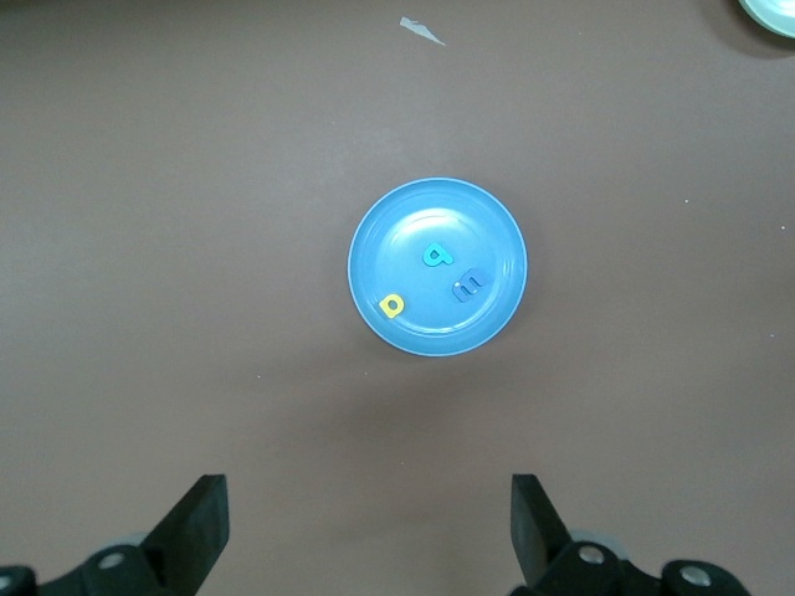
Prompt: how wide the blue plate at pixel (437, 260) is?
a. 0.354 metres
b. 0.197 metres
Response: b.

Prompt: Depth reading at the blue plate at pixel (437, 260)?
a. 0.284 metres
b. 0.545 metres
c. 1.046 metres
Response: b.

